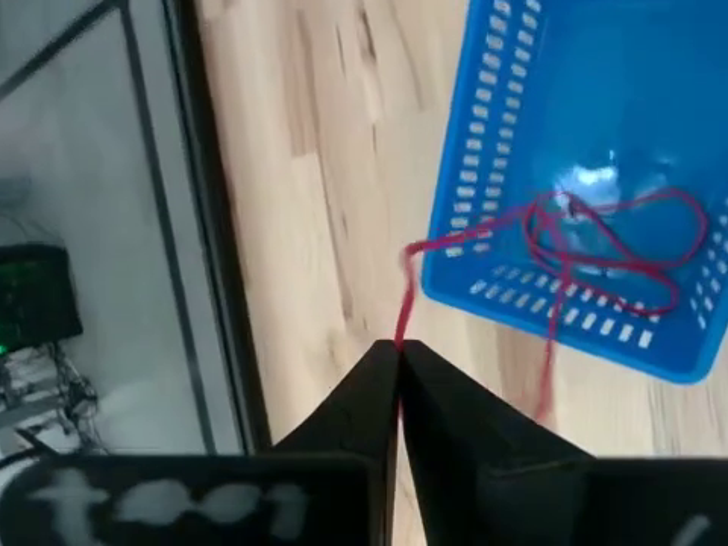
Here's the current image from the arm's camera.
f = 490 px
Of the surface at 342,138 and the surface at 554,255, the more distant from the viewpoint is the surface at 342,138.
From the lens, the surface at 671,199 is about 210 mm away.
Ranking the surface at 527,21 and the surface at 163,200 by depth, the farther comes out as the surface at 163,200.
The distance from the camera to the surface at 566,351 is 248 mm.
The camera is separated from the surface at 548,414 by 259 mm.
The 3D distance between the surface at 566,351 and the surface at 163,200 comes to 1852 mm.
